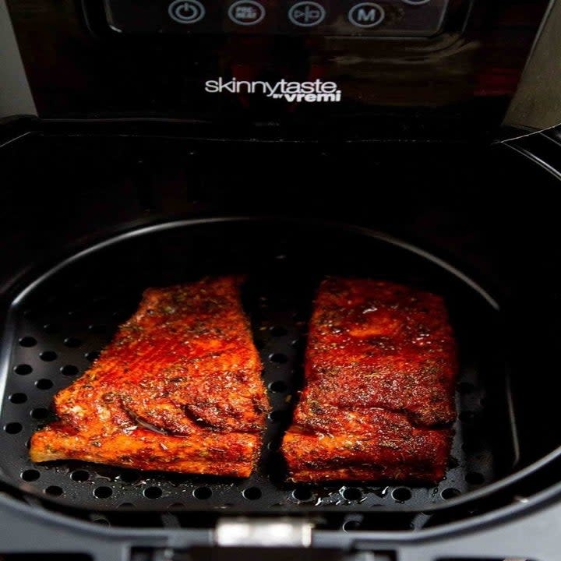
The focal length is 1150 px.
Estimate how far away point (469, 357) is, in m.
0.520
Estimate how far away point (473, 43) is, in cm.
41.6
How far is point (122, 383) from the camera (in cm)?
49.6
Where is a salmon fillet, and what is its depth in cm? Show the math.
Location: (167, 389)
Edge pixels: (37, 461), (249, 337)
Size in the image = √((249 - 37)² + (461 - 337)²) = 246 px
True size ≈ 10.5 cm
Depth = focal length × true size / size in the image = 1150 × 10.5 / 246 = 49.1 cm
